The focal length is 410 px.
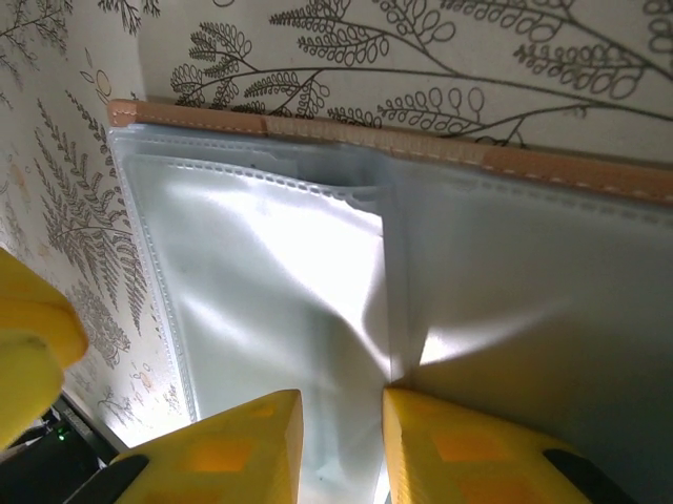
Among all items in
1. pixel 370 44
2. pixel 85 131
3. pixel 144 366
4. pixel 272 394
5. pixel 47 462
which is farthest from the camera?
pixel 47 462

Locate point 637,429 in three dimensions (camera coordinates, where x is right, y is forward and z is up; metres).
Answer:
(0.046, 0.062, -0.027)

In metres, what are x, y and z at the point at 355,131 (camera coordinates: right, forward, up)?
(0.003, 0.073, 0.021)

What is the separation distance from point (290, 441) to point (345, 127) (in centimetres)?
5.7

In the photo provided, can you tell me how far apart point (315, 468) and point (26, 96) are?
0.177m

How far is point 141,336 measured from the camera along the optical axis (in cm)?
18.4

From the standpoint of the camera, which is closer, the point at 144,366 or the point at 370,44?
the point at 370,44

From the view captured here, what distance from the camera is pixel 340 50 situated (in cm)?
7.0

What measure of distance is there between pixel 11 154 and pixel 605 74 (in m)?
0.249

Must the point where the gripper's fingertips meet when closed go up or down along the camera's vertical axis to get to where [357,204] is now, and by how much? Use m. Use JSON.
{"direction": "up", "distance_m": 0.044}

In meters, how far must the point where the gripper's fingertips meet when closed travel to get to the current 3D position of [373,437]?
0.015

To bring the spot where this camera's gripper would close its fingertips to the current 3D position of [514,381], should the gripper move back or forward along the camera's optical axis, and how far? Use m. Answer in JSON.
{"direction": "back", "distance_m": 0.021}

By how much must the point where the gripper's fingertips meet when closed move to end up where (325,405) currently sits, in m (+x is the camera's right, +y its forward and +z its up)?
(-0.005, 0.014, -0.005)

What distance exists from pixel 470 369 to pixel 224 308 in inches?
2.80

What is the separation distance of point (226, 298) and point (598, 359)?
8.9 centimetres

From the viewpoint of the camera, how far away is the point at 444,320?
0.249 feet

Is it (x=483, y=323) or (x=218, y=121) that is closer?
(x=483, y=323)

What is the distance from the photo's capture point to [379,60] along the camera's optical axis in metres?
0.066

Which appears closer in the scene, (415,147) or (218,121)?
(415,147)

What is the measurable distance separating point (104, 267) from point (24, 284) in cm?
9.0

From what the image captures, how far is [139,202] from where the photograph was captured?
12.7cm

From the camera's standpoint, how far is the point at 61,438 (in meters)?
0.348

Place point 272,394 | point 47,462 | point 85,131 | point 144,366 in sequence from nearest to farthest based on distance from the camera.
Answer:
1. point 272,394
2. point 85,131
3. point 144,366
4. point 47,462

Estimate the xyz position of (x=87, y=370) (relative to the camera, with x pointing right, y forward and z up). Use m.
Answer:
(-0.171, 0.276, -0.080)

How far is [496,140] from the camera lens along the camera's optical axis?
0.060 metres

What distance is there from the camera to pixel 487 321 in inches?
2.78

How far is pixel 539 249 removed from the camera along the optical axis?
2.39 inches
